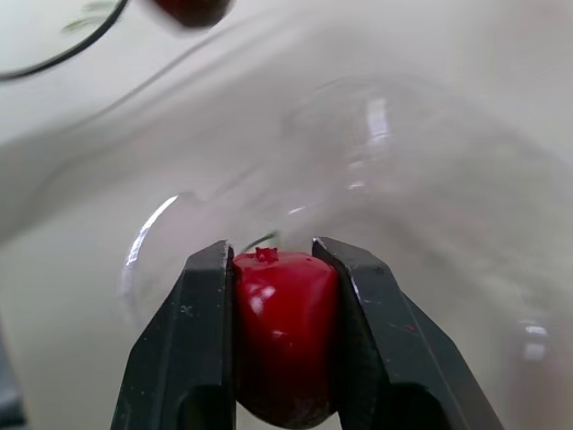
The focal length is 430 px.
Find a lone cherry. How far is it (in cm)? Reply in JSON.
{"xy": [284, 330], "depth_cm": 6.9}
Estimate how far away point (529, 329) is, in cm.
18.6
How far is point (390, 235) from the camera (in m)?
0.22
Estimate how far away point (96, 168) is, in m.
0.30
